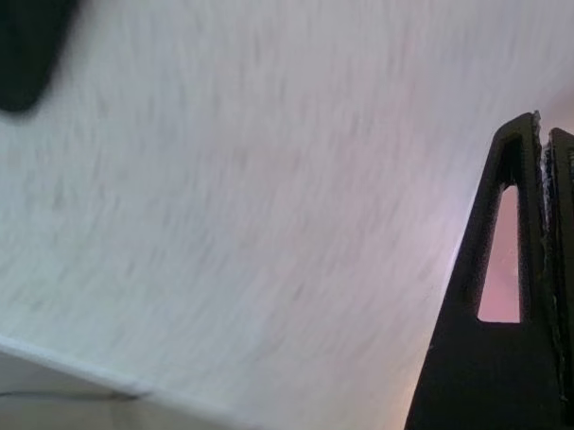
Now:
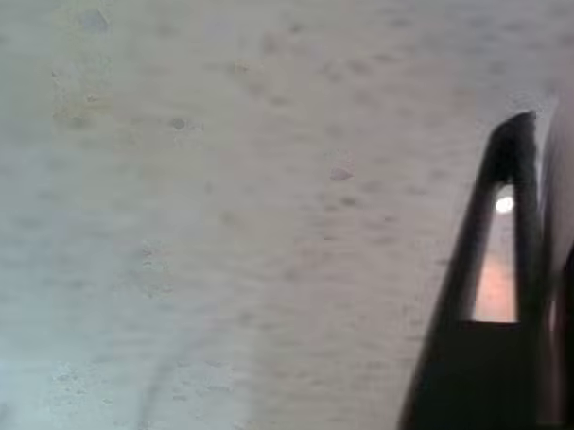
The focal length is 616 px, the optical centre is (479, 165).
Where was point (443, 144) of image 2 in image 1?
[430, 212]
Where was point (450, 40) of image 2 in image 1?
[441, 155]
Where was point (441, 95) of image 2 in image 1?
[432, 184]
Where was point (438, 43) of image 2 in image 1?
[435, 156]
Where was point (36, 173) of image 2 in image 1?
[198, 200]
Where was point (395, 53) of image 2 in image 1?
[412, 158]
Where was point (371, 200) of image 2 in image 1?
[382, 242]
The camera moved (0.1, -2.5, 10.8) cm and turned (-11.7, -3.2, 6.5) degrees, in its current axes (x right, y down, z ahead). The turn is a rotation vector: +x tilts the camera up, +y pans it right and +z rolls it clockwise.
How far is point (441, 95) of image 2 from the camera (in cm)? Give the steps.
Match in image 1: (432, 184)
Lens distortion: small
With the camera's turn undone = (432, 184) rotated by (11.7, 3.2, -6.5) degrees = (461, 61)
Disparity in y = 61 - 95 = -34 px
Pixels from centre = 61 - 165 = -104 px
Depth = (focal length × move down - pixels from centre × move ahead) / disparity = (616 × (-2.5) - (-104) × 10.8) / (-34) = (-1540 - (-1123.2)) / (-34) = -416.8 / (-34) = 12.3 cm
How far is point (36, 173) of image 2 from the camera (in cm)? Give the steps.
Match in image 1: (198, 200)
Lens distortion: too large to triangulate
Estimated depth ≈ 13.3 cm
